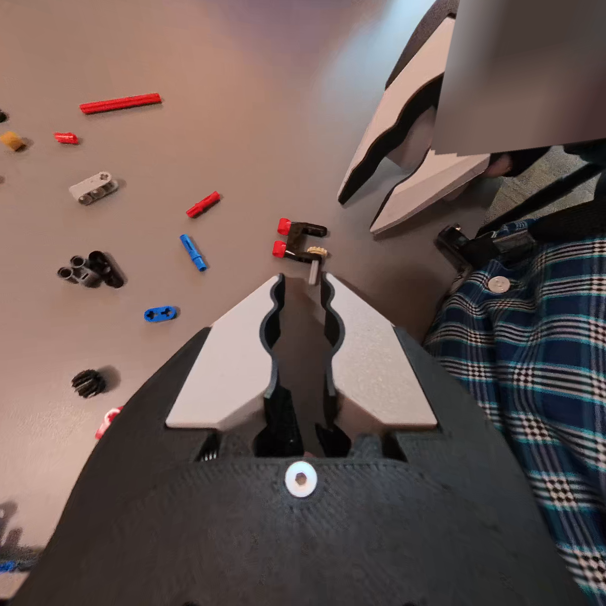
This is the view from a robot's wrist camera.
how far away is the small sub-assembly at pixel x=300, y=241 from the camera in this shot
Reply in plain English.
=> Estimated at 16.7 cm.
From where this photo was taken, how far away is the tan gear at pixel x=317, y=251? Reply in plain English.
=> About 15.7 cm from the camera.
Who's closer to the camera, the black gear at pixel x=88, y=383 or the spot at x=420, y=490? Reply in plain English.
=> That's the spot at x=420, y=490.
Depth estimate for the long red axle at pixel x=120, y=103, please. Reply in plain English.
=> 16.4 cm from the camera.
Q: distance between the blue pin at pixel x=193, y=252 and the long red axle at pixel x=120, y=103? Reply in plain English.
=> I get 11.4 cm.
